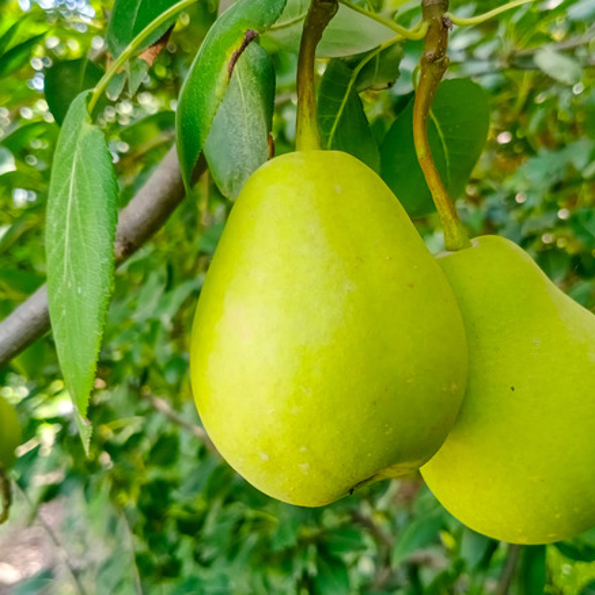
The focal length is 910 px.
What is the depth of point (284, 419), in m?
0.24
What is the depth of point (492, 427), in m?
0.27
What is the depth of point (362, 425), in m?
0.25
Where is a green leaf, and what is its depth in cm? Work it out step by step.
Position in the image: (79, 249)
Edges: (84, 91), (84, 447)
Apparent span = 447 - 91 = 356 px
Actual span ≈ 9.3 cm
Distance = focal length × actual span / apparent span = 910 × 9.3 / 356 = 23.8 cm
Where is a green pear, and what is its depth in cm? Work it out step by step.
Position in the image: (323, 333)
Edges: (313, 151), (334, 499)
Apparent span = √((334 - 313)² + (499 - 151)²) = 349 px
Actual span ≈ 9.6 cm
Distance = focal length × actual span / apparent span = 910 × 9.6 / 349 = 25.0 cm
